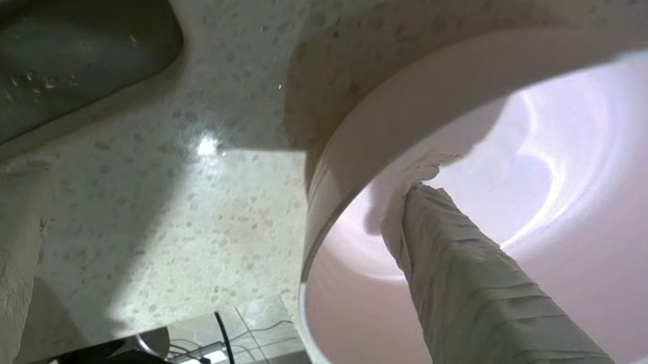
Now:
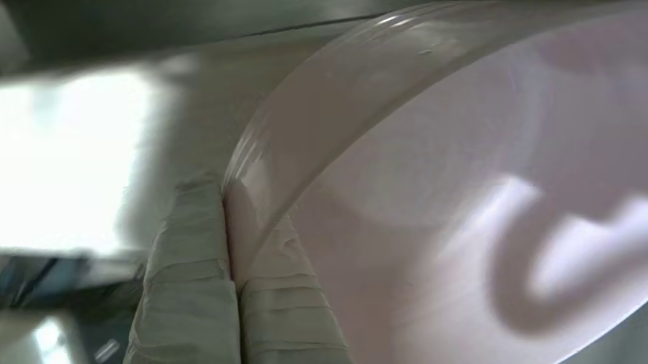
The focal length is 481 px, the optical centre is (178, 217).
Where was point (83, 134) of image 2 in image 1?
out of view
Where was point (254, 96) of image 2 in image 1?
out of view
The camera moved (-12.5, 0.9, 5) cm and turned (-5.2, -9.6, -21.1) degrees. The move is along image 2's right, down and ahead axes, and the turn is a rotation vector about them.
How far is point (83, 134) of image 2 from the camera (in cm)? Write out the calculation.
Match in image 1: out of view, so can't triangulate
Depth by eye ~ 21.4 cm
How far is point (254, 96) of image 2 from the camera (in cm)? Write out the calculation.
Match in image 1: out of view, so can't triangulate
Depth by eye ~ 17.3 cm
